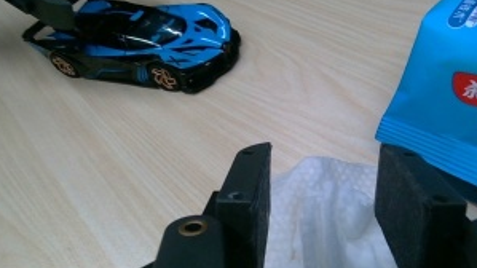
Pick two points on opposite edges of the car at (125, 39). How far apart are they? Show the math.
Actual size ≈ 15.4 cm
Edge pixels: (28, 27), (237, 53)
Size in the image = sqrt((237 - 28)^2 + (53 - 27)^2) = 211 px
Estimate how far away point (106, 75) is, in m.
0.239
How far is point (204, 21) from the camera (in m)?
0.237
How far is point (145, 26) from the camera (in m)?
0.236
